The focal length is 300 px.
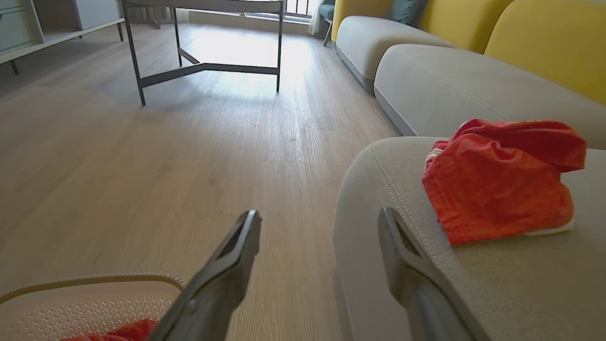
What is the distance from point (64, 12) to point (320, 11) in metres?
2.410

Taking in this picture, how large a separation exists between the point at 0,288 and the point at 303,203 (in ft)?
2.286

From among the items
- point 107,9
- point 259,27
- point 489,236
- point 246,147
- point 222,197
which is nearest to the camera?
point 489,236

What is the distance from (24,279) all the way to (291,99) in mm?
1286

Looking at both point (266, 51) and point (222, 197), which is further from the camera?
point (266, 51)

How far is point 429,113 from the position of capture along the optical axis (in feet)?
3.371

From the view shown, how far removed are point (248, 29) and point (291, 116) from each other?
2.308 m

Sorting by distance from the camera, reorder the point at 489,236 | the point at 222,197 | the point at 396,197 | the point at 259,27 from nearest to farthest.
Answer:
the point at 489,236
the point at 396,197
the point at 222,197
the point at 259,27

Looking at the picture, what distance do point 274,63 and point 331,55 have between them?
0.642 meters

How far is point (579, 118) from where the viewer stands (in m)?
0.691

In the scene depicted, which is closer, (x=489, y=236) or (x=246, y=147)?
(x=489, y=236)

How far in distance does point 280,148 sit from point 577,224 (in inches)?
37.23

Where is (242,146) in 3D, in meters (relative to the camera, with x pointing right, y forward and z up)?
(-0.233, 1.139, 0.091)

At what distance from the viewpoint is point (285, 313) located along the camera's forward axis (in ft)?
1.947

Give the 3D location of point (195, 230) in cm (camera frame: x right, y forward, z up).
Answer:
(-27.5, 76.2, -15.2)

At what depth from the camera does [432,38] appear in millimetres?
1746

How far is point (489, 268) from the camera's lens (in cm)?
26.7

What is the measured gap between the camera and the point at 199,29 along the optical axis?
297.8 cm

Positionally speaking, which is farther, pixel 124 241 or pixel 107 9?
pixel 107 9

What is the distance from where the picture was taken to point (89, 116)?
48.60 inches

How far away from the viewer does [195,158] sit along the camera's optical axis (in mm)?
1040

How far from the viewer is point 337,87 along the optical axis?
6.086 feet

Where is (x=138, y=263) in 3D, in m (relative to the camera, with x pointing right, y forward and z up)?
(-0.366, 0.667, -0.207)
